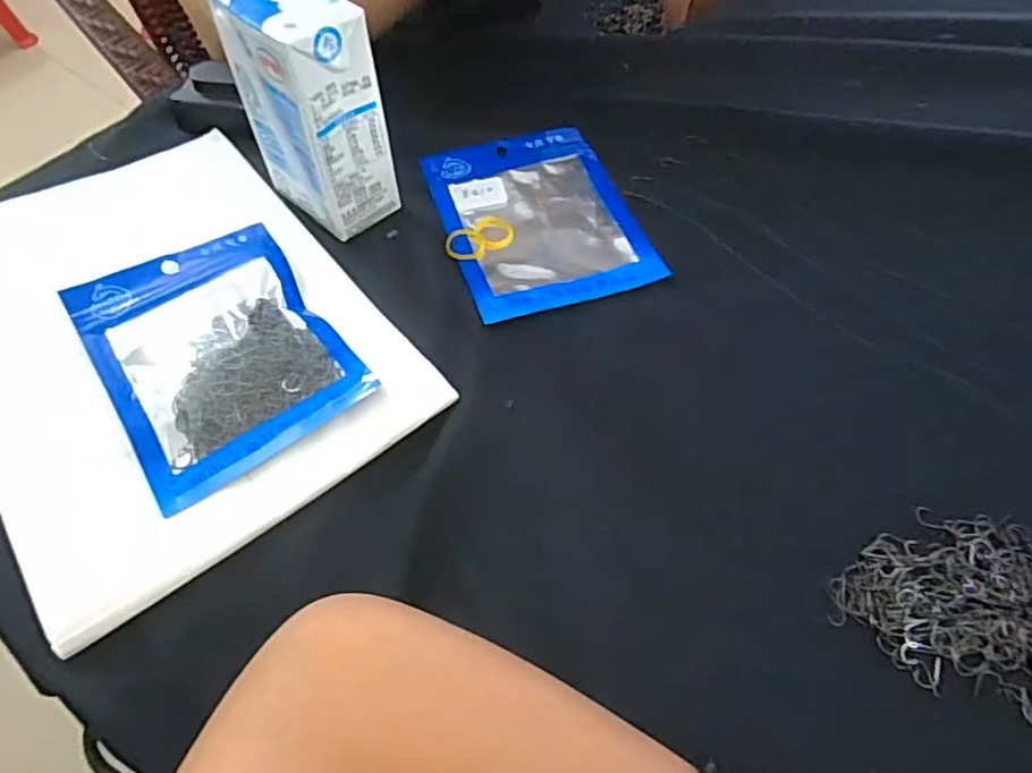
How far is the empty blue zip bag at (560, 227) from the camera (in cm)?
35.2
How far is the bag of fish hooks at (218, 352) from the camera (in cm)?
28.9
